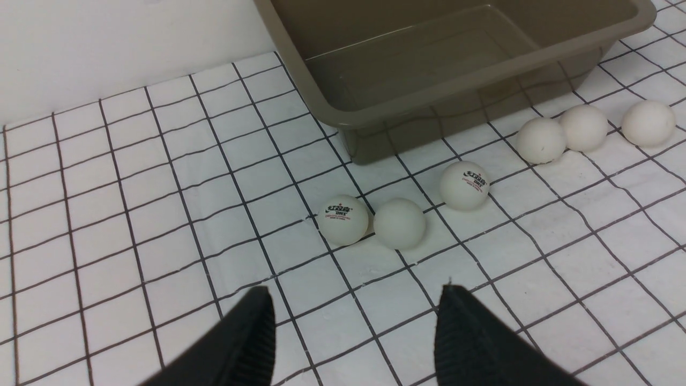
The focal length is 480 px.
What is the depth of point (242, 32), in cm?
51.7
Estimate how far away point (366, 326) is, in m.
0.34
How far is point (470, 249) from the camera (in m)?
0.38
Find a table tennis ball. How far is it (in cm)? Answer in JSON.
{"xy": [465, 183], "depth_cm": 37.1}
